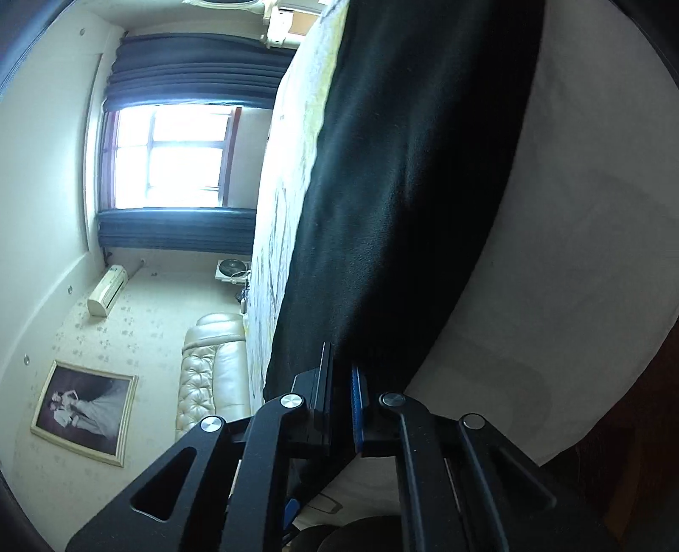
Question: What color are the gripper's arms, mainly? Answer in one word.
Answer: Black

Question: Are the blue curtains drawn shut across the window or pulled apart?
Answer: The curtains are pulled apart.

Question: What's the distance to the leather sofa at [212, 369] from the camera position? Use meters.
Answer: The leather sofa at [212, 369] sits about 1.7 m away.

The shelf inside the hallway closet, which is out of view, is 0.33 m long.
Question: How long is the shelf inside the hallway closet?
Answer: 0.33 m

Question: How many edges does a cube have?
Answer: A cube has twelve edges.

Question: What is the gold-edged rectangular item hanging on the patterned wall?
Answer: It is a framed portrait photo.

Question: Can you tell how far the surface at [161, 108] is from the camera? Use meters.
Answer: Close to 2.1 m.

